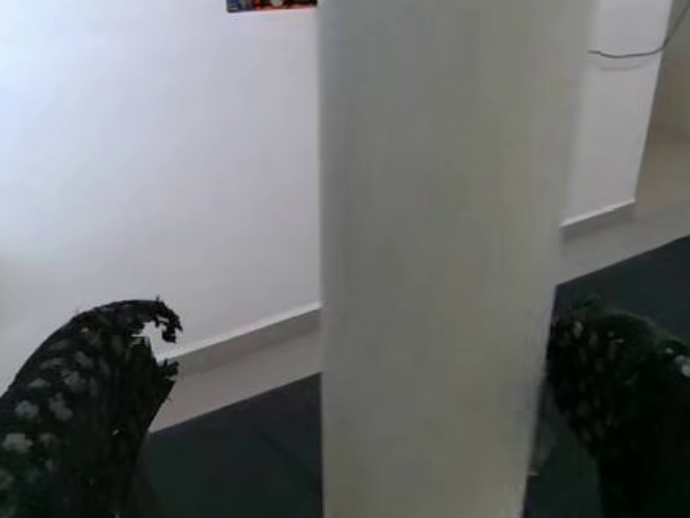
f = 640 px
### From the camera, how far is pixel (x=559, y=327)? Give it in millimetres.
92 millimetres.

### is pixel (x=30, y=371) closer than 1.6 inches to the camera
No.

